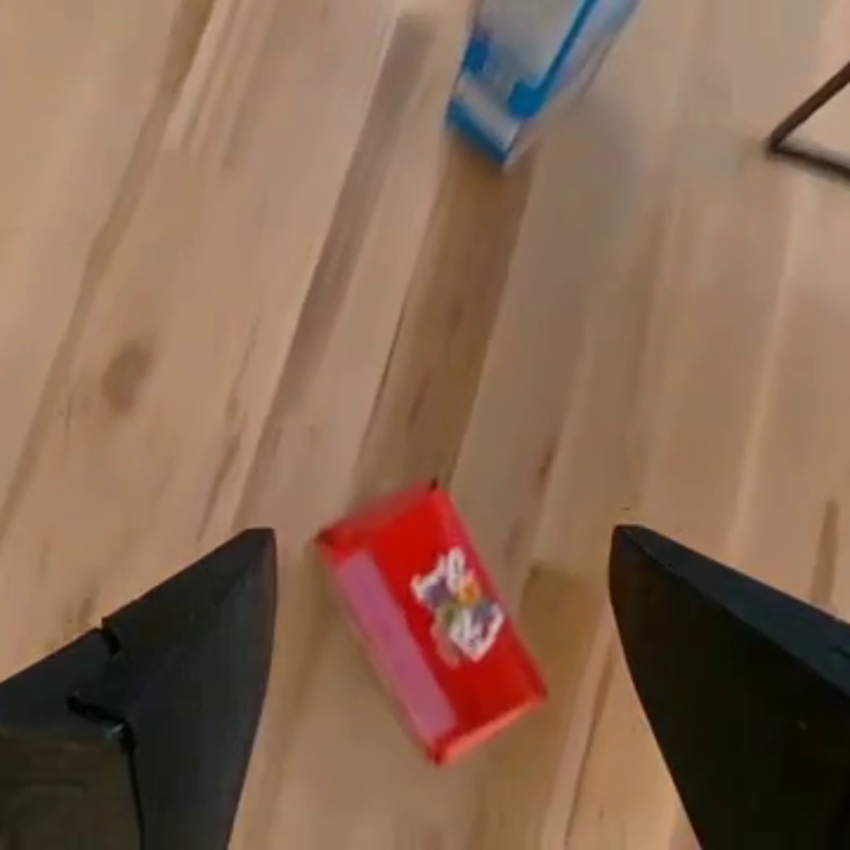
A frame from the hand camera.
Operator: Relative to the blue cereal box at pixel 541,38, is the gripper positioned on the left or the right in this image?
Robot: left
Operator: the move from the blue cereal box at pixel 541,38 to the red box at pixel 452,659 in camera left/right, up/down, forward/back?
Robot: left by 4.2 centimetres; down by 21.3 centimetres; back by 8.1 centimetres
